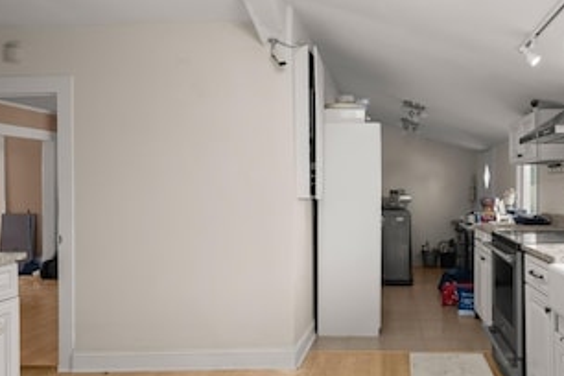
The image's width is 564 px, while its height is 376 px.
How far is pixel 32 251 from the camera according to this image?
8.59m

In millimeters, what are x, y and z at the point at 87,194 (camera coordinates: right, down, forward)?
(-1289, 33, 3874)

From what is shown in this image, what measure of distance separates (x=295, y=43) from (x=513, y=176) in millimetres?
3869

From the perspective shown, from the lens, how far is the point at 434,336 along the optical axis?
4.24m

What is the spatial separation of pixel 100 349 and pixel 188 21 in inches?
91.1

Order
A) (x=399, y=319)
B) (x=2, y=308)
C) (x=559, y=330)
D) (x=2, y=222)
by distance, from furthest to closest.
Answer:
(x=2, y=222) > (x=399, y=319) > (x=2, y=308) > (x=559, y=330)

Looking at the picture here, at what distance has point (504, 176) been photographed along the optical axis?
6.69 m

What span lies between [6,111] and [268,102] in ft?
14.8

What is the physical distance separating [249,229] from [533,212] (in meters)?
3.47

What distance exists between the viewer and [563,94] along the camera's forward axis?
3646 millimetres

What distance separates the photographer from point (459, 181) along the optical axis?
8568 mm

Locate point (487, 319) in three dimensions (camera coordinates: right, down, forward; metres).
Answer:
(1.60, 1.02, 3.86)

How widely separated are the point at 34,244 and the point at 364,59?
614 centimetres

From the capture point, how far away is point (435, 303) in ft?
18.2

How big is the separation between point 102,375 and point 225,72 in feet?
7.14

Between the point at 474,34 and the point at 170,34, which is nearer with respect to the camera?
the point at 474,34

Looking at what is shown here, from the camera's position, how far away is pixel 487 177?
763cm

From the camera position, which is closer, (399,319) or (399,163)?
(399,319)

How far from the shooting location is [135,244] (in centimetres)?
382

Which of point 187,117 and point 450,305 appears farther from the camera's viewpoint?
point 450,305

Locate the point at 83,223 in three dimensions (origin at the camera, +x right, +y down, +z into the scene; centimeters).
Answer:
(-131, 23, 386)

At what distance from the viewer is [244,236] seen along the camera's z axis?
146 inches

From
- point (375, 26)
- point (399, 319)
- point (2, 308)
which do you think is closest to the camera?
point (2, 308)
